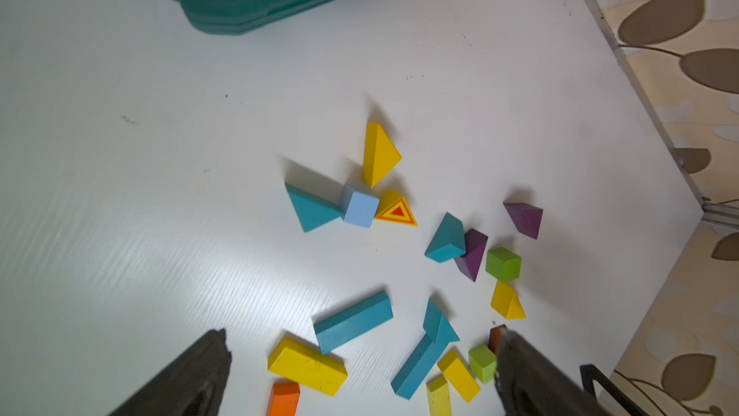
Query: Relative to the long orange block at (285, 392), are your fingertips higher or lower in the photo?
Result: higher
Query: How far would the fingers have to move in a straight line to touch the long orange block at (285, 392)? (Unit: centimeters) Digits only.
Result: 27.0
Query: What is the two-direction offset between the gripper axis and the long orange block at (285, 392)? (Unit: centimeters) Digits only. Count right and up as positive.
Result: (-8.3, -23.1)
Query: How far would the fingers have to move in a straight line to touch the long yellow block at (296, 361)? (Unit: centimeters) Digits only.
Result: 24.1
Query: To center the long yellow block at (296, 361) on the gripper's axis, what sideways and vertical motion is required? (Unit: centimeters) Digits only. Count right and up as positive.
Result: (-7.0, -19.7)
